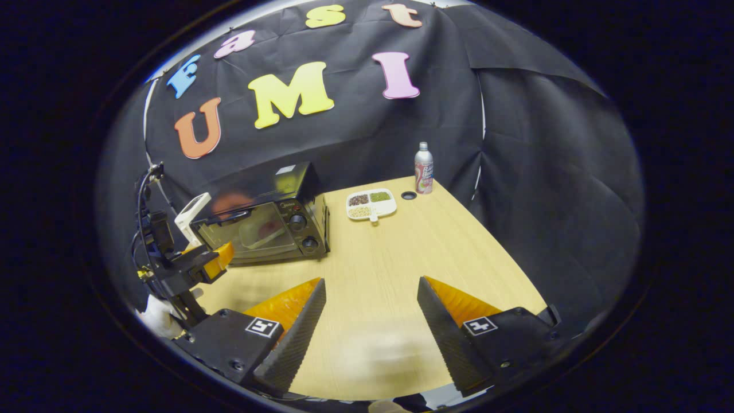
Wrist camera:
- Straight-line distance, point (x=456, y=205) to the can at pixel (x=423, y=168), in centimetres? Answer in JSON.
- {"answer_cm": 17.5}
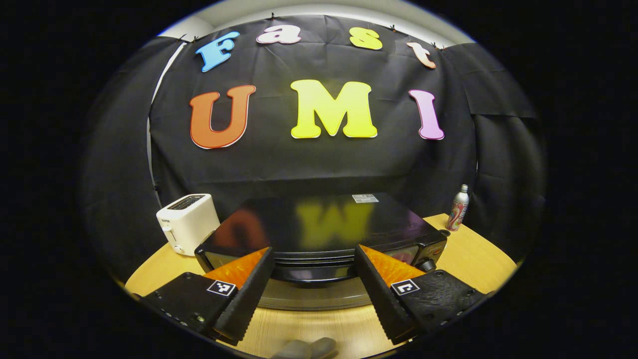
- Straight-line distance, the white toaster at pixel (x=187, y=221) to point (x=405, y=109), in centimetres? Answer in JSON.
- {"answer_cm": 87.0}
